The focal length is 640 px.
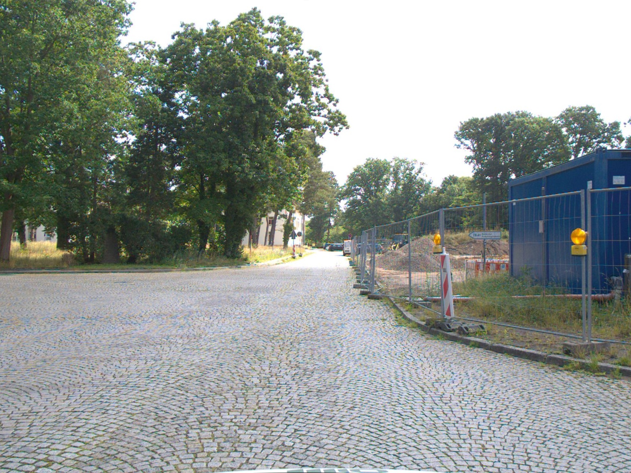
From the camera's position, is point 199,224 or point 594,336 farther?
point 199,224

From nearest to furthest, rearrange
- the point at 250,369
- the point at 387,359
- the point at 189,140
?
the point at 250,369, the point at 387,359, the point at 189,140

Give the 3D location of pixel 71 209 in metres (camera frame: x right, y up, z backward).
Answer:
(-14.42, 1.56, -37.44)

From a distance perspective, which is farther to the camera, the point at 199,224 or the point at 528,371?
the point at 199,224

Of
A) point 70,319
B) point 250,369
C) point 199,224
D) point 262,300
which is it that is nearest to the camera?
point 250,369

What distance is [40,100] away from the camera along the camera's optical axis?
118 feet

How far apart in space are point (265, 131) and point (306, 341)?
104ft

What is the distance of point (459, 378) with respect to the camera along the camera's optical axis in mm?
7559

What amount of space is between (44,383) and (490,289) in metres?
10.5

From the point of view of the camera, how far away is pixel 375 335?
10919mm

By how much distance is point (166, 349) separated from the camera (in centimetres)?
934

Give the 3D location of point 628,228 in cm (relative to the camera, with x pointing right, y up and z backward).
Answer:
(575, 13, -1183)

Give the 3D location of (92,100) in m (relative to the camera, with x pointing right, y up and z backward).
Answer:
(-12.69, 7.38, -35.92)

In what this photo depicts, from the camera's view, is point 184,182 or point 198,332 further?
point 184,182

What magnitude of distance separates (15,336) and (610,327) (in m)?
9.97

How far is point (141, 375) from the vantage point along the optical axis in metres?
7.38

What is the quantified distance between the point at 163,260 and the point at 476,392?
37.6 meters

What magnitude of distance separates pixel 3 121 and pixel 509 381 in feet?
113

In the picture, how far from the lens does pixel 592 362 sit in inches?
306

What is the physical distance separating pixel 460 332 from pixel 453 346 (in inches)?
23.4

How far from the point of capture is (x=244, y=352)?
9191 mm

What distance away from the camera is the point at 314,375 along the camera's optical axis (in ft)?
25.0

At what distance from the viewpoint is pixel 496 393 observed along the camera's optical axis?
670cm
